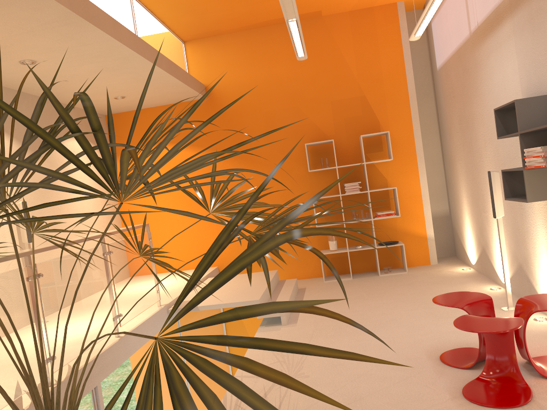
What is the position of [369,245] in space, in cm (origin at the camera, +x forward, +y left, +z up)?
(86, -18, -7)

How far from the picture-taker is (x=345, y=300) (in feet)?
18.5

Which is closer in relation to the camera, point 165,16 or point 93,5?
point 93,5

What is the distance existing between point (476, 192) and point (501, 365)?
10.3ft

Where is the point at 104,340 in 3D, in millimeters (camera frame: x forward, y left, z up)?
(4040, 1437, -1155)

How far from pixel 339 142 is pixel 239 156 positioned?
1532mm

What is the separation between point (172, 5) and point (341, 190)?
3.42 meters

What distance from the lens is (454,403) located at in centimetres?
285

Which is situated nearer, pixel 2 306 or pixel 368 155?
pixel 2 306

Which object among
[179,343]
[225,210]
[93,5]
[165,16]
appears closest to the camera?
[179,343]

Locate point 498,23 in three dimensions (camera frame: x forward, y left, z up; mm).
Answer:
(4361, -2068, 1675)

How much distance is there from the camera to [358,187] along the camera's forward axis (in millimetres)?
6694

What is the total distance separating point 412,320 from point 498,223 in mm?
1215

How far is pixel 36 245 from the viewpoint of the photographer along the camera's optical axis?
5.37 meters

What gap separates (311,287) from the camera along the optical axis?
6575mm

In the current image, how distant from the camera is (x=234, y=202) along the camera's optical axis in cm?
288

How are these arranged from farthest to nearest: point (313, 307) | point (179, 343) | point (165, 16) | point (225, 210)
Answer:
point (165, 16), point (225, 210), point (179, 343), point (313, 307)

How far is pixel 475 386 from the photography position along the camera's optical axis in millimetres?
3002

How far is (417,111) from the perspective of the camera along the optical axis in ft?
22.6

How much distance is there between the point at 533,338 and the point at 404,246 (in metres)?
2.97

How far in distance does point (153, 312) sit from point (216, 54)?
13.6 ft

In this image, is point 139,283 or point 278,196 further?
point 278,196

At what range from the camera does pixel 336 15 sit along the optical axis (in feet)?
22.8
